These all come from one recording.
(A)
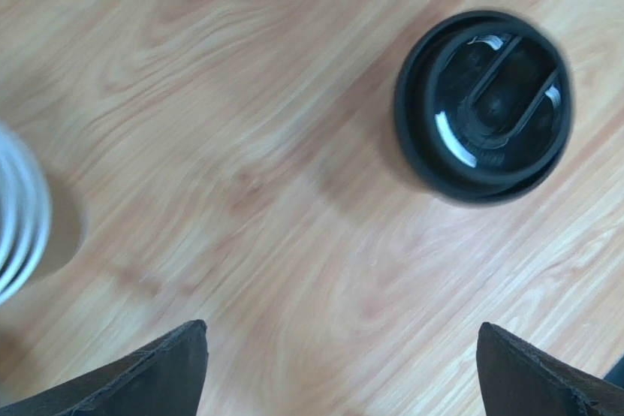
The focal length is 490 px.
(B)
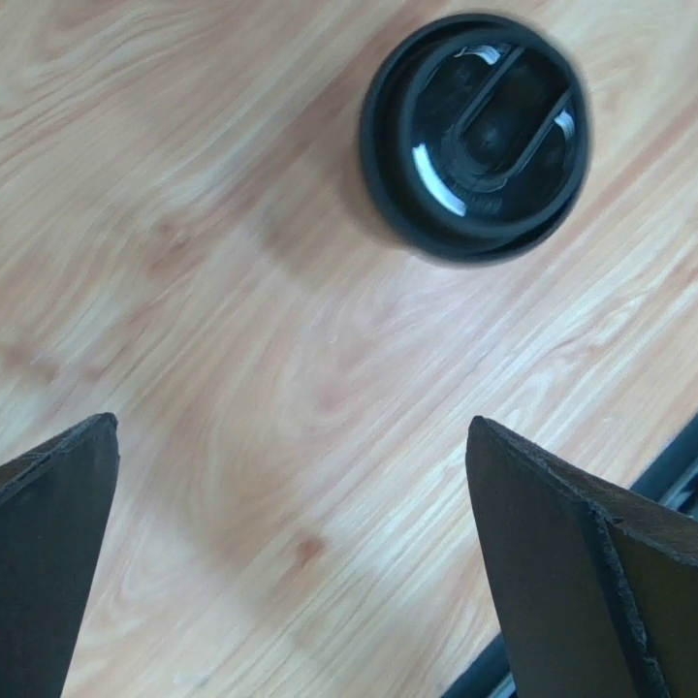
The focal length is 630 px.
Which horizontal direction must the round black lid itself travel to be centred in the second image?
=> left
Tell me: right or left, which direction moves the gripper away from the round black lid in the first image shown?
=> left
